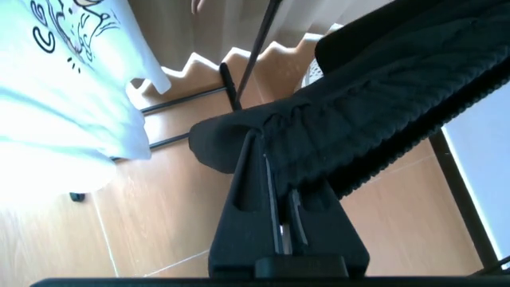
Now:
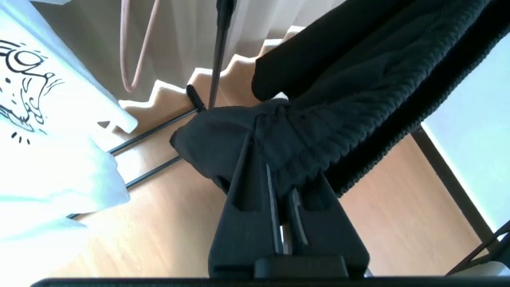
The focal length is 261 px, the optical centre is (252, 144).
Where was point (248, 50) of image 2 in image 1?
[287, 40]
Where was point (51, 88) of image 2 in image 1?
[103, 30]
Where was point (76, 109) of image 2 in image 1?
[120, 58]
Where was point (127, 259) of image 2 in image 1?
[134, 217]
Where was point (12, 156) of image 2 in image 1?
[63, 78]
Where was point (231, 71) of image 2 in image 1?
[266, 57]
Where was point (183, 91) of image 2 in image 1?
[217, 68]
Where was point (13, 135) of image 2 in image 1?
[69, 59]
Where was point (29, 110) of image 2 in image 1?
[82, 44]
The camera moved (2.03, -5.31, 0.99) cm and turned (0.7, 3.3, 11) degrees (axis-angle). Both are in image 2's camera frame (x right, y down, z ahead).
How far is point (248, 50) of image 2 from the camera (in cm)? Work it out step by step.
Same point in image 1: (287, 40)
Lens distortion: small
With the camera's turn undone = (287, 40) rotated by (-0.7, -3.3, -11) degrees = (252, 41)
Shift in y = 41 − 50 = -9 px, too small to triangulate
Depth by eye ≈ 128.1 cm
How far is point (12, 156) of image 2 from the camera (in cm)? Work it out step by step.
Same point in image 1: (63, 78)
Lens distortion: too large to triangulate
Depth by eye ≈ 35.6 cm
